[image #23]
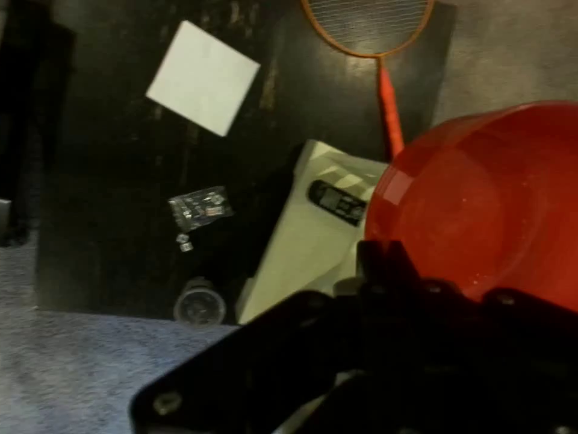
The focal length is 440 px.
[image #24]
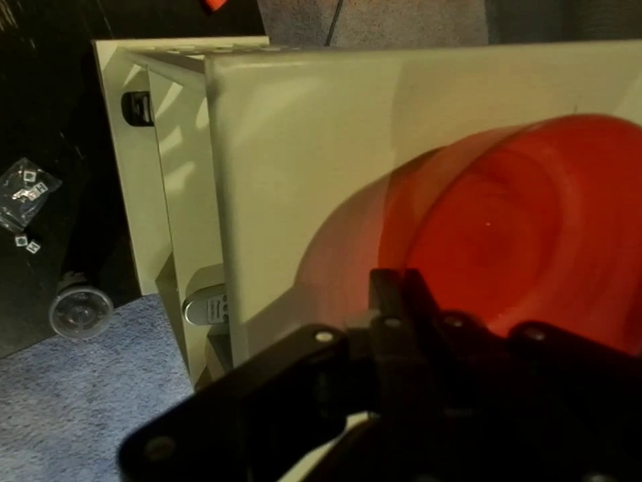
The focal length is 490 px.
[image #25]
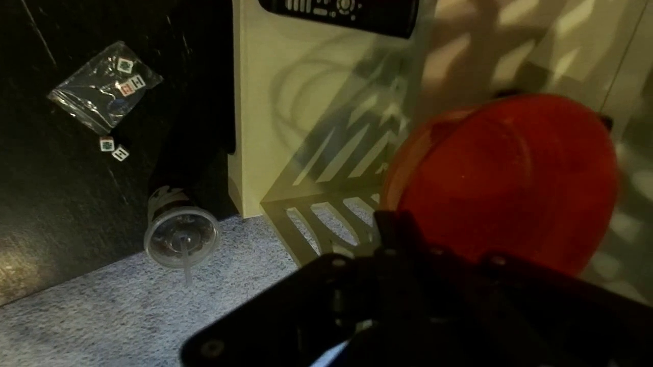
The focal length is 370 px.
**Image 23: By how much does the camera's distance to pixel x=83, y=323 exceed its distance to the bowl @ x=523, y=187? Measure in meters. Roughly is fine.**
1.17 m

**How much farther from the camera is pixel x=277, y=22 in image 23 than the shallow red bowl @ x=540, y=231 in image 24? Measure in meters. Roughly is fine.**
0.70 m

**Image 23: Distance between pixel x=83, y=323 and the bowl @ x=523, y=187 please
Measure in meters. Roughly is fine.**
1.43 m

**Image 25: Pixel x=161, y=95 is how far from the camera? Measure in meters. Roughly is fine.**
0.54 m

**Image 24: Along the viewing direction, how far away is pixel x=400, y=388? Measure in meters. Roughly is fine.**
0.09 m

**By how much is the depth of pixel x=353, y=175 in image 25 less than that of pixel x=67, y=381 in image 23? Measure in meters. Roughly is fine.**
0.74 m

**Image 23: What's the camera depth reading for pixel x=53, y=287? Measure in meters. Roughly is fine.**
0.94 m

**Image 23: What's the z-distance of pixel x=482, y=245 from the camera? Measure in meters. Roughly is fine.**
0.22 m

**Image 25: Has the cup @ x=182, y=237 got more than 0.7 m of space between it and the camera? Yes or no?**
no

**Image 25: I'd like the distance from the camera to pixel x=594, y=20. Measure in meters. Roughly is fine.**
0.29 m

